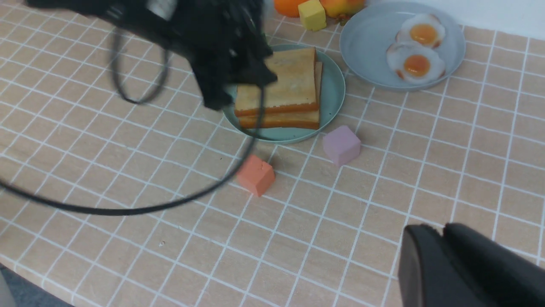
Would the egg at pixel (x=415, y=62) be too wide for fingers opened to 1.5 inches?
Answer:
yes
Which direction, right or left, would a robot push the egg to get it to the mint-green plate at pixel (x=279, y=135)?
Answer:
left
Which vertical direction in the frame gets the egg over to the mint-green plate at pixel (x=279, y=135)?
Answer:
down
